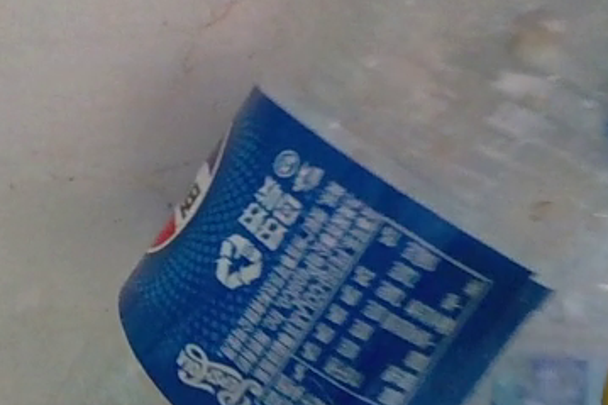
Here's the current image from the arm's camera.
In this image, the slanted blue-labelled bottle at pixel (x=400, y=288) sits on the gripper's right.
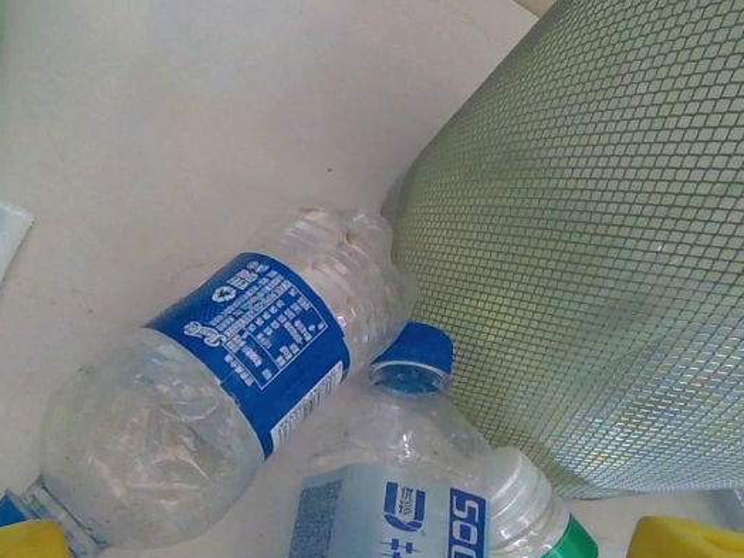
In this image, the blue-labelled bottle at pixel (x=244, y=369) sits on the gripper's left.
